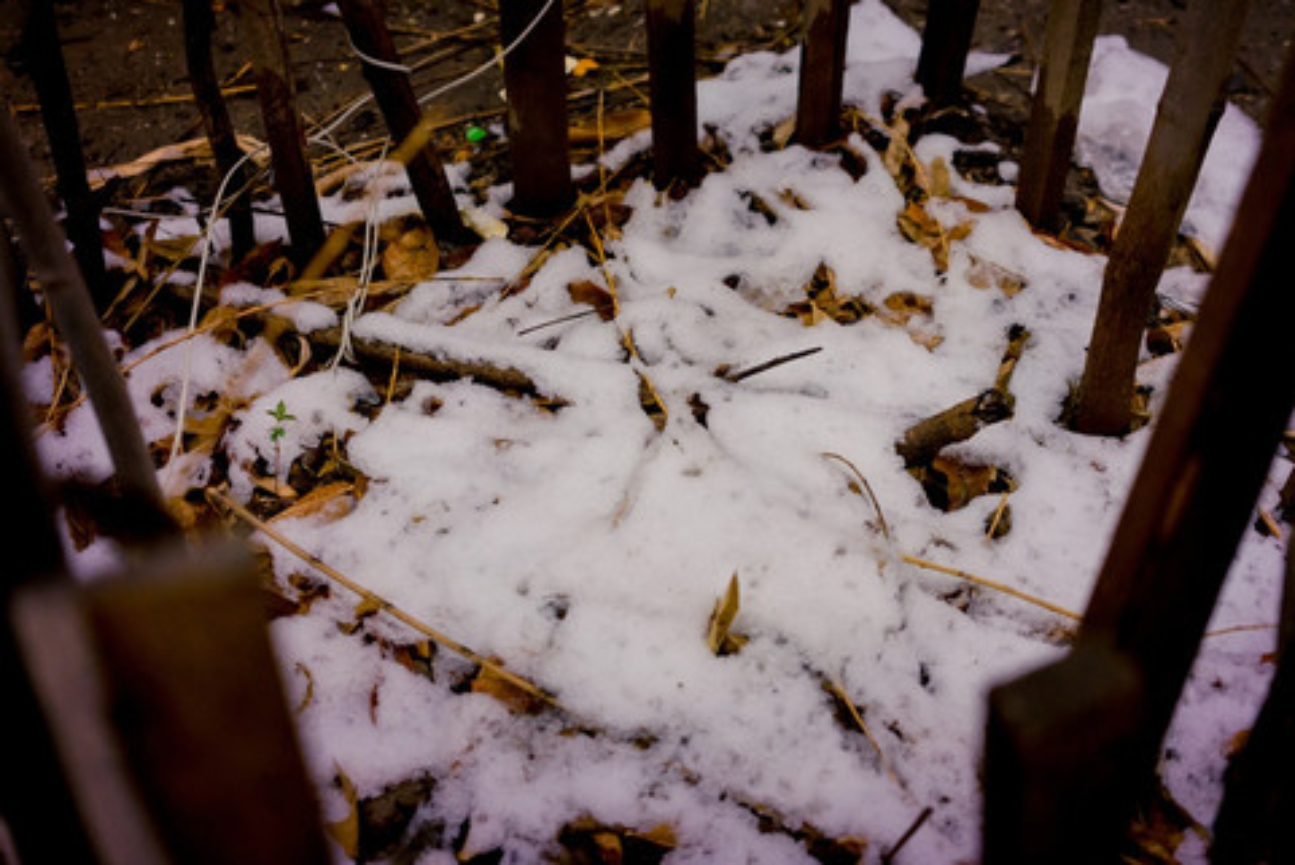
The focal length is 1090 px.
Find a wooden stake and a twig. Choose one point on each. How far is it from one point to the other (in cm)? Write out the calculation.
Wooden stake: at (205, 71), depth: about 96.0 cm
Twig: at (380, 602), depth: about 82.9 cm
Difference across the image: about 48.2 cm
Depth difference = 96.0 - 82.9 = 13.1 cm
Distance = sqrt(difference across the image^2 + depth difference^2) = sqrt(48.2^2 + 13.1^2) = 49.9 cm
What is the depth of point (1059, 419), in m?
0.950
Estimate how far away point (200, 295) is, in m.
1.032
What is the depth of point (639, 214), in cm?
116.3
